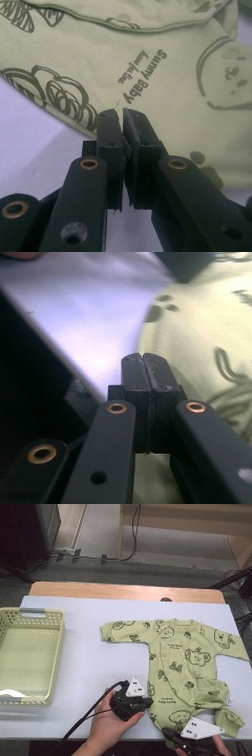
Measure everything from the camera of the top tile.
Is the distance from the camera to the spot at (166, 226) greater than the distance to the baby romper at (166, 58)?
No

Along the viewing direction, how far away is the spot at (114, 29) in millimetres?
About 148mm

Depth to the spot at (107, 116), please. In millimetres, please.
About 99mm

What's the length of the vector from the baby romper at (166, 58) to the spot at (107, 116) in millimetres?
About 68mm

